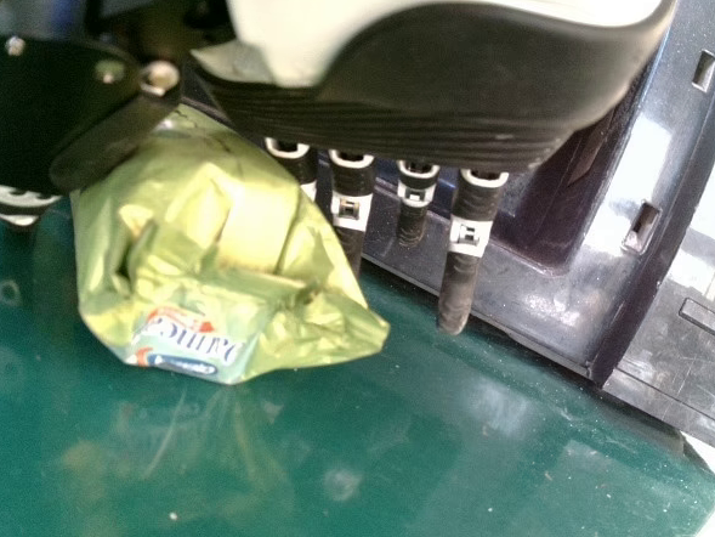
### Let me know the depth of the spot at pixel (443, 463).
0.104 m

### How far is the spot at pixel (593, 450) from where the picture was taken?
0.144 m

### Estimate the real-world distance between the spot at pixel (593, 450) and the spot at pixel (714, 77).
0.193 m

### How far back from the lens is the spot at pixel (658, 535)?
0.099 m

